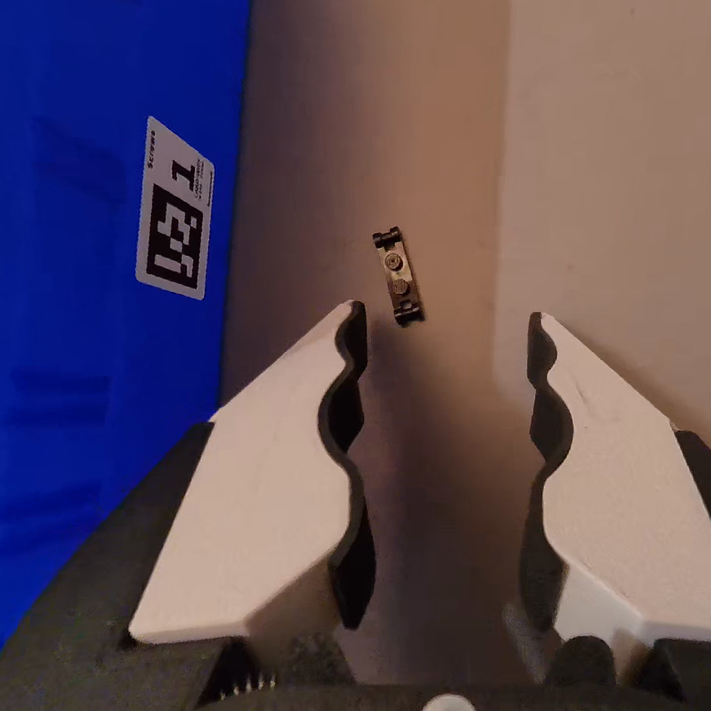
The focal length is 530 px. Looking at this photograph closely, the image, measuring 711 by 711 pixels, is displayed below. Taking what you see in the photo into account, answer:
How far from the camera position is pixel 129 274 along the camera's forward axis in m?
0.14

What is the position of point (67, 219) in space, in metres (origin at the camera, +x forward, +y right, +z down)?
(0.115, -0.053, -0.026)

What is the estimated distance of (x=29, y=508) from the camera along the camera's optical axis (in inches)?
4.28

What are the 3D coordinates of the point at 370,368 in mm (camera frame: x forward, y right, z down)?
(164, 7, 4)

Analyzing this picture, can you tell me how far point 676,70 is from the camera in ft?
0.46

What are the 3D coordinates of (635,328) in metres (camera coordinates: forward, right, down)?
(0.139, 0.081, -0.008)

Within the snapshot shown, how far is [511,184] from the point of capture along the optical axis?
154mm

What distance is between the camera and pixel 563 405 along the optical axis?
3.68 inches

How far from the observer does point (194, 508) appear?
0.273ft

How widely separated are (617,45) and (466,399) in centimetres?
11.4

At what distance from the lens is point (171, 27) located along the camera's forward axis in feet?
0.47

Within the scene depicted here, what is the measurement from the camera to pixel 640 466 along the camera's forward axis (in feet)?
0.25

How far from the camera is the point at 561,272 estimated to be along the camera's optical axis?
5.81 inches
